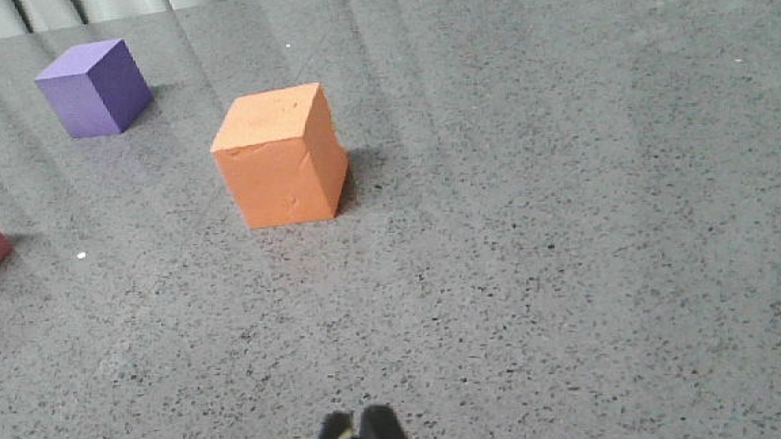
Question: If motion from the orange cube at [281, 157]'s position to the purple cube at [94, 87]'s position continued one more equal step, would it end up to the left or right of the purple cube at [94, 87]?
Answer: left

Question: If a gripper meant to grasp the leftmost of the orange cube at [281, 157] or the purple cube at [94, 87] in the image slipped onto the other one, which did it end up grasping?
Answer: the orange cube

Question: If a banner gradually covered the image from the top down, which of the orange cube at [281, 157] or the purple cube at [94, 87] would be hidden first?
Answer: the purple cube

